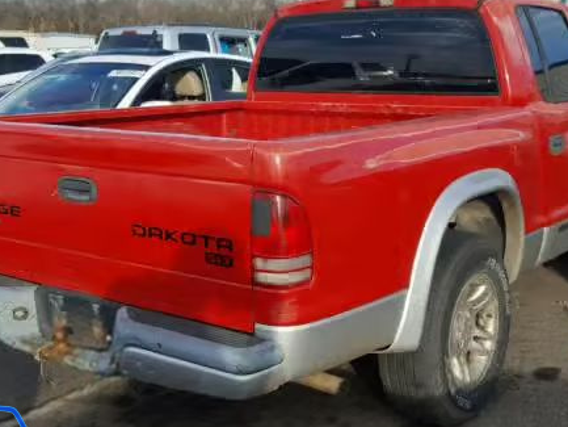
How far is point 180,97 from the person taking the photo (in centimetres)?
802

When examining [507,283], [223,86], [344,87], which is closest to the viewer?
[507,283]

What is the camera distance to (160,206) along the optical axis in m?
3.04

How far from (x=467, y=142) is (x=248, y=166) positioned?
4.19 feet

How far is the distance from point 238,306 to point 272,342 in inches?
7.0

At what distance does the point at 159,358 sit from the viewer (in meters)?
2.98

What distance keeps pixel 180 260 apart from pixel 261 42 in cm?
279

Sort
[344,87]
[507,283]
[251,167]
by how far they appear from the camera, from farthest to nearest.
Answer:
[344,87]
[507,283]
[251,167]

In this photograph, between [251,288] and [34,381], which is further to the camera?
[34,381]

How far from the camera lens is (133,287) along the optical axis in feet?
10.6

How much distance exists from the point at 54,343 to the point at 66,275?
0.28 metres

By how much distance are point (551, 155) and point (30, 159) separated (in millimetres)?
2642

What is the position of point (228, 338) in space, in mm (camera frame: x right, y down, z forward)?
(-191, 432, 2921)

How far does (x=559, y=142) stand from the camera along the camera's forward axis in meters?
4.49

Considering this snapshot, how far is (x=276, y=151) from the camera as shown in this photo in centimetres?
278

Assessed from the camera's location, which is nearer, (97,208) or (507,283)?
(97,208)

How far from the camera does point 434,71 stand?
4665mm

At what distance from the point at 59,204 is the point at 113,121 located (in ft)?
4.64

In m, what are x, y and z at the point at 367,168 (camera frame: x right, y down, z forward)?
(0.31, -0.16, 3.07)

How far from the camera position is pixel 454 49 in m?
4.59

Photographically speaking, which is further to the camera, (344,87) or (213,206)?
(344,87)

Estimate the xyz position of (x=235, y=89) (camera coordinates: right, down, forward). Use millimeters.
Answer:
(-496, -1262, 8602)

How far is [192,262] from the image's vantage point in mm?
3005
